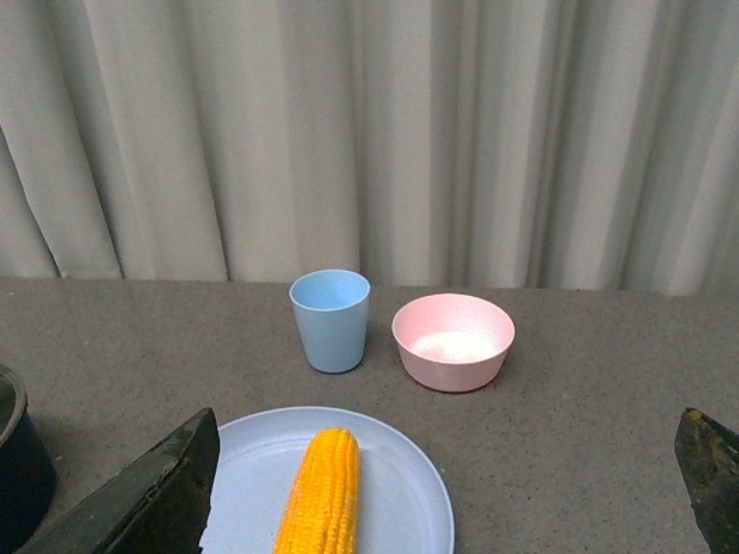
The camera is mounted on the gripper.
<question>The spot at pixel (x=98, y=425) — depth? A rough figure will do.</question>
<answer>20 in</answer>
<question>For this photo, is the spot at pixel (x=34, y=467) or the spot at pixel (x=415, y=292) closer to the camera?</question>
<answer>the spot at pixel (x=34, y=467)</answer>
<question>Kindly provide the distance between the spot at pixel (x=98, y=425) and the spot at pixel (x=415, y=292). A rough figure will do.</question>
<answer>15 in</answer>
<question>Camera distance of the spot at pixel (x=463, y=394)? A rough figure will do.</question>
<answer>20 in</answer>
